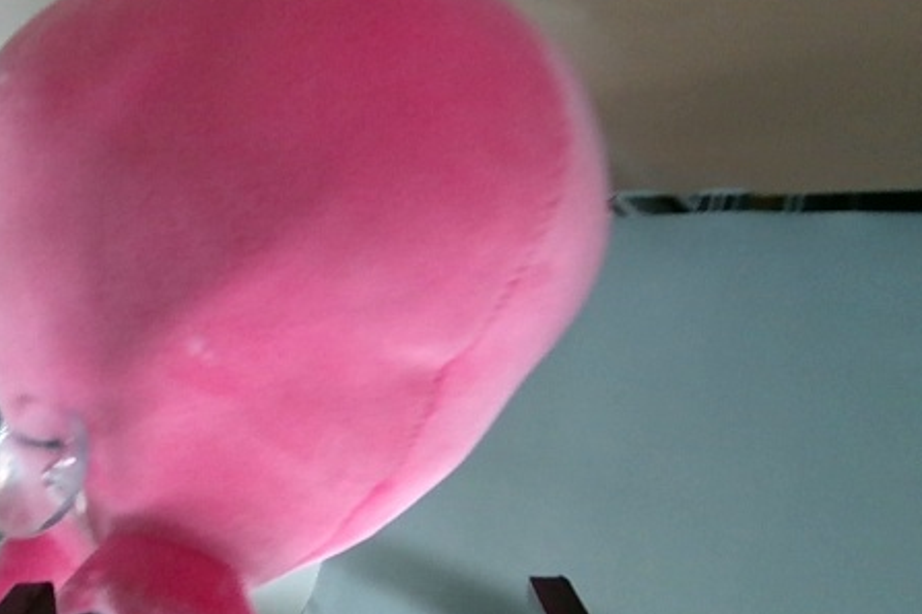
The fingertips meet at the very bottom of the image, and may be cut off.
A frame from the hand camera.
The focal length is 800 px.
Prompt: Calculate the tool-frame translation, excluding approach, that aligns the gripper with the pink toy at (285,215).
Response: left 0.2 in and up 3.0 in

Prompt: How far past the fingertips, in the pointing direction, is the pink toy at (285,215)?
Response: 2.3 in

